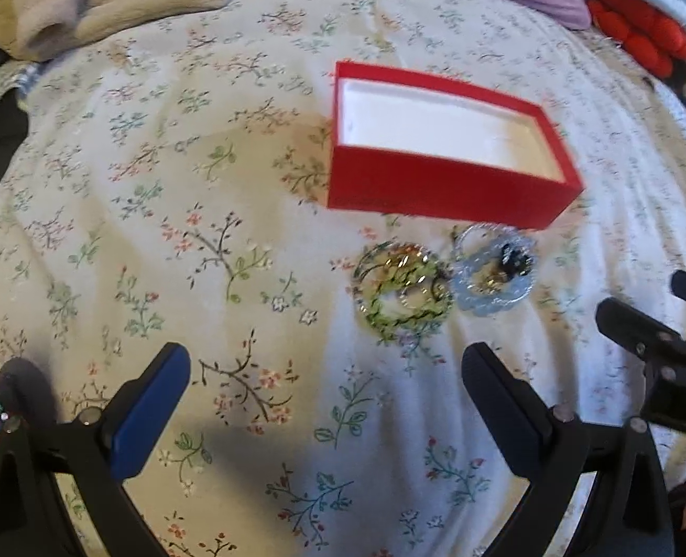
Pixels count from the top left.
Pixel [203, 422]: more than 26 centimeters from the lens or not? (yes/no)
no
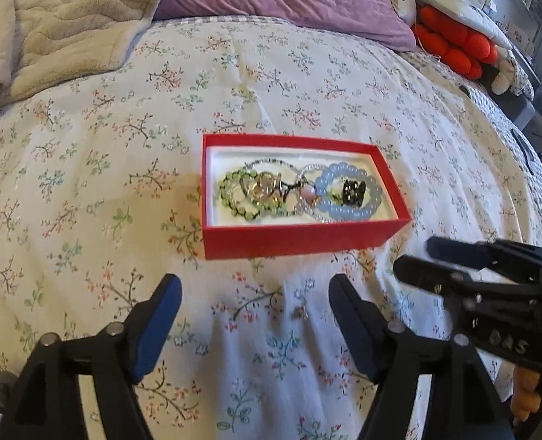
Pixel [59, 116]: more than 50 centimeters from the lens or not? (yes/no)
no
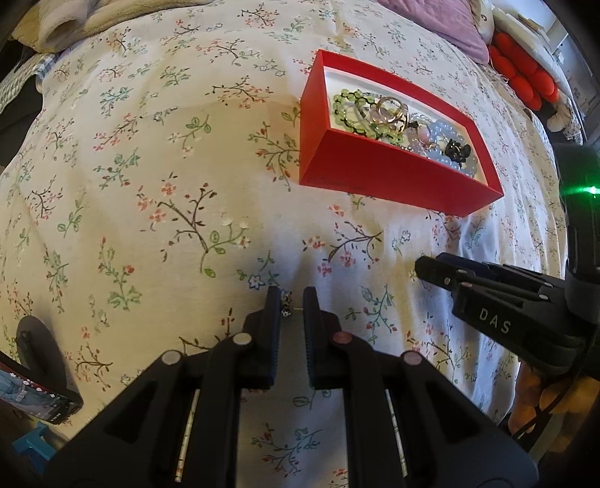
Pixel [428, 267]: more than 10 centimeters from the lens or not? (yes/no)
yes
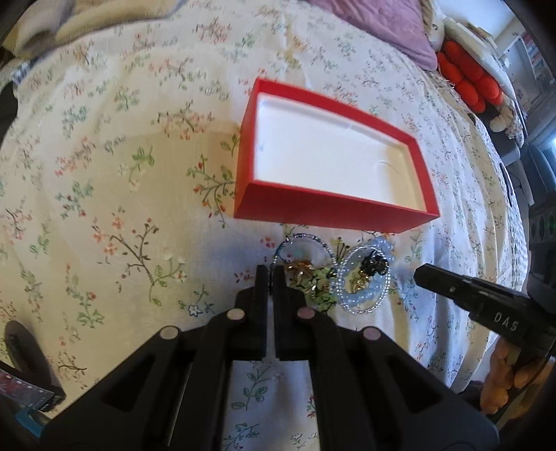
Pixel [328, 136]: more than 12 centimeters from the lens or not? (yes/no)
yes
